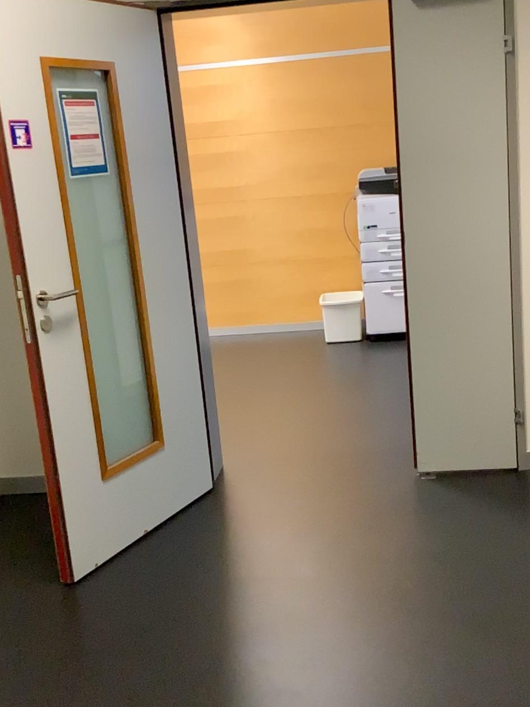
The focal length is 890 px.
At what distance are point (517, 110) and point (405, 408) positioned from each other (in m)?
1.75

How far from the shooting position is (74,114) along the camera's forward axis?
3.10 m

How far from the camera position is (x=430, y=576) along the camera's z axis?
291 cm

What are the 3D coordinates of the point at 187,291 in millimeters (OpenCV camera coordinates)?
(-334, -269, 3837)

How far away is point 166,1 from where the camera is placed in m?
3.50

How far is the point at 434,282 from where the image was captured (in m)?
3.65

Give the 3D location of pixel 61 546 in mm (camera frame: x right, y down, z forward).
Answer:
(-700, 666, 3098)

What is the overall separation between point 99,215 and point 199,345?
2.81 ft

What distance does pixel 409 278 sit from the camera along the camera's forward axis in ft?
12.2

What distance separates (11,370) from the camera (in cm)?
404

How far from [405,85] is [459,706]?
91.6 inches

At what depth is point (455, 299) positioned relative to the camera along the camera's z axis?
144 inches

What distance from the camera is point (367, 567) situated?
3.03 metres

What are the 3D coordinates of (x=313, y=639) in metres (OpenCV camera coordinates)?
(0.14, 0.84, 2.61)

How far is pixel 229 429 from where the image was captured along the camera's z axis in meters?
4.72

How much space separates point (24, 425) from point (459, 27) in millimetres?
2551

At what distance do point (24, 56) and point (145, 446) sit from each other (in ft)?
4.97
